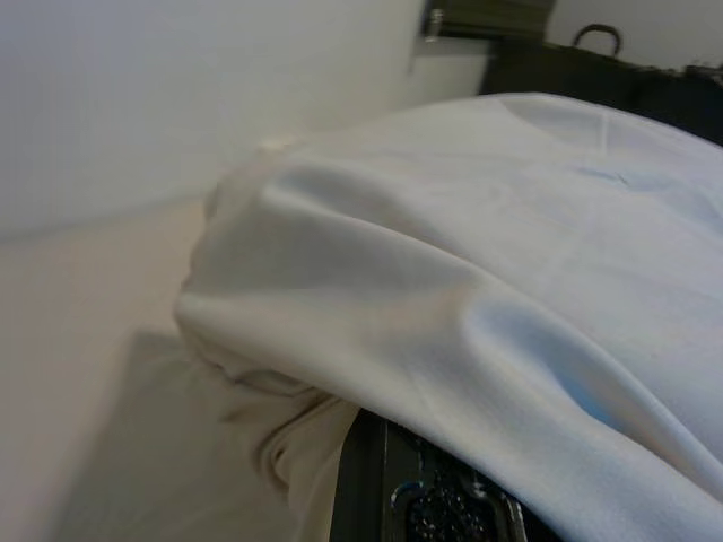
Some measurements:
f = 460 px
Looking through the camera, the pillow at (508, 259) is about 3.7 in away.
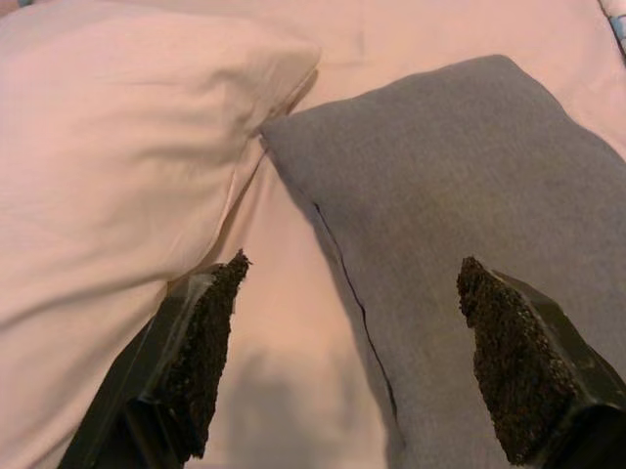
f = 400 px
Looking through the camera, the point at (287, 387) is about 12.9 in away.
